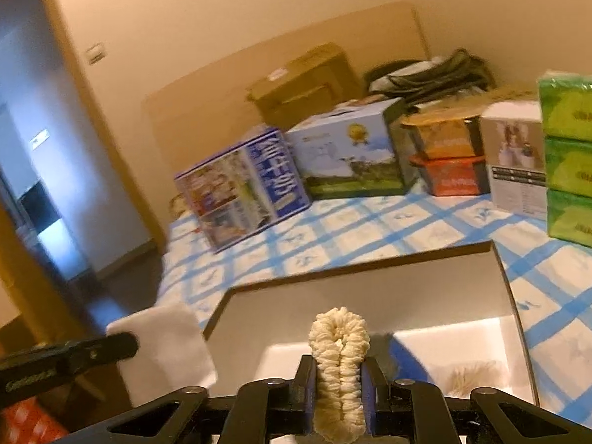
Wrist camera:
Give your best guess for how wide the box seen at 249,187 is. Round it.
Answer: 27 cm
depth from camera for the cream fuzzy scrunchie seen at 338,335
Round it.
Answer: 15 cm
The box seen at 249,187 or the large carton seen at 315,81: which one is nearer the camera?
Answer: the box
